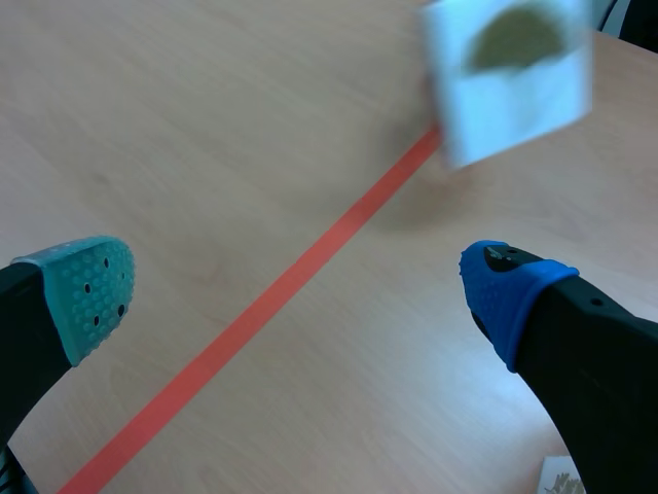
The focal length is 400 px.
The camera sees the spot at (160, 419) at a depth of 0.281 m.
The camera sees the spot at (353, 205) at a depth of 0.367 m.
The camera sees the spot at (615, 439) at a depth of 0.066 m.
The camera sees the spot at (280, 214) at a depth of 0.363 m.
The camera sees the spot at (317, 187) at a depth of 0.377 m.
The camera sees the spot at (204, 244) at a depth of 0.350 m.
